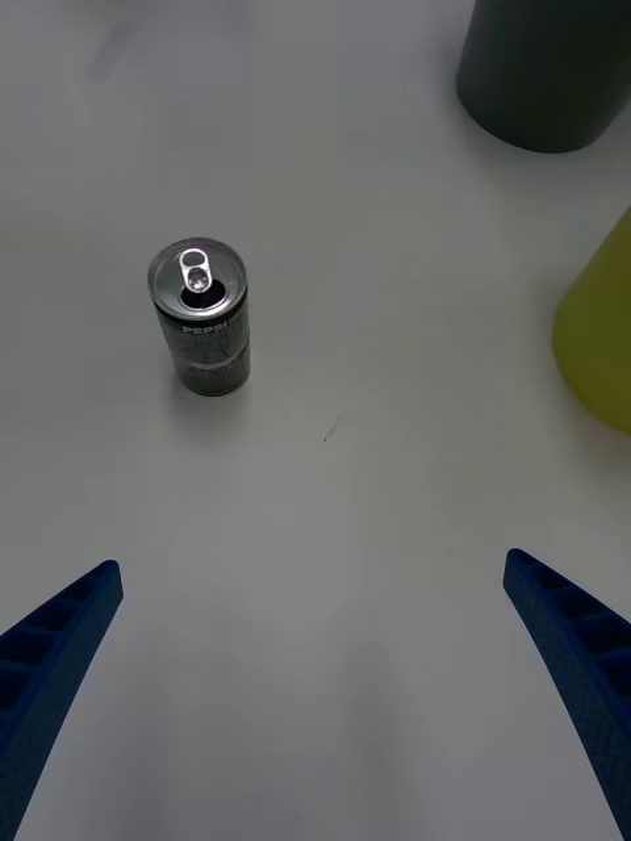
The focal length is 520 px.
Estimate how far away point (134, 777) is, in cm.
27.1
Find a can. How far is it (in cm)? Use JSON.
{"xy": [200, 298], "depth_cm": 26.7}
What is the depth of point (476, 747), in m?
0.30
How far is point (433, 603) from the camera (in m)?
0.32
